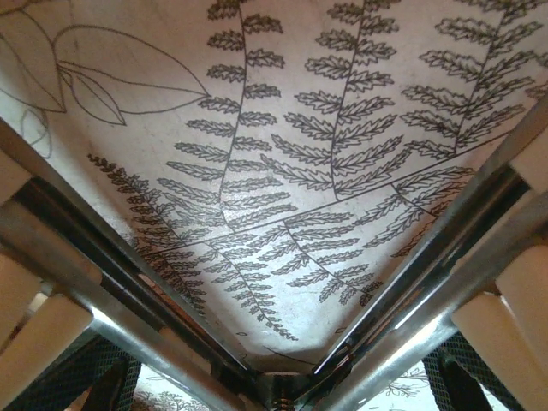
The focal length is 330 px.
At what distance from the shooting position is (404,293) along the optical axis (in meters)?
0.077

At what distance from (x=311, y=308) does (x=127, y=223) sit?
0.054 metres

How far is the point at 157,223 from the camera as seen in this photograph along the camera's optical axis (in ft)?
0.253

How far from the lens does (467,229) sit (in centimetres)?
6.3

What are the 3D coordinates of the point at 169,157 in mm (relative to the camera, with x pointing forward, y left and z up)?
(66, 21, 10)

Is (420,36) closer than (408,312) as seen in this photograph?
Yes

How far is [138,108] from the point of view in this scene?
2.37 inches

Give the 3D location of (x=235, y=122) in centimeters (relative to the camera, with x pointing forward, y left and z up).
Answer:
(6.1, 0.7, 1.6)

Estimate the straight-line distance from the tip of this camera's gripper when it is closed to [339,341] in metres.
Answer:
0.018

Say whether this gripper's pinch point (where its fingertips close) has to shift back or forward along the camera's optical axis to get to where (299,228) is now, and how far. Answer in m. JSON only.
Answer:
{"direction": "back", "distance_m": 0.019}

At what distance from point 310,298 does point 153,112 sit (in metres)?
0.062

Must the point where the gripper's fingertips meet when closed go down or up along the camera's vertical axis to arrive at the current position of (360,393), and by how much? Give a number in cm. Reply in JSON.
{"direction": "down", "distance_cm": 1.7}

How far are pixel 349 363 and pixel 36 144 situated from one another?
0.092 metres

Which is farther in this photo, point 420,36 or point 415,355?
point 415,355

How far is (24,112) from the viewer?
0.061 metres

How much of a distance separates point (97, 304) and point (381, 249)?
6.3cm

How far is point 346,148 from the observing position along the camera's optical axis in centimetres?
6.4

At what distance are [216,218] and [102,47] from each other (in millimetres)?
39

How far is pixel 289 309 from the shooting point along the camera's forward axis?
9.6 centimetres

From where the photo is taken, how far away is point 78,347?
6.7 centimetres

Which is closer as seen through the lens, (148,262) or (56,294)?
(56,294)

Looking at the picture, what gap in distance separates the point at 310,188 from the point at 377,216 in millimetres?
17

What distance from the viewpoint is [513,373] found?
54mm

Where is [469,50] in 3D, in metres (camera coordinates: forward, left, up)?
(0.052, -0.031, 0.025)

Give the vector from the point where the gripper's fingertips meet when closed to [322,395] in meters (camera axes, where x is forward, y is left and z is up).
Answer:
(0.010, -0.013, -0.027)
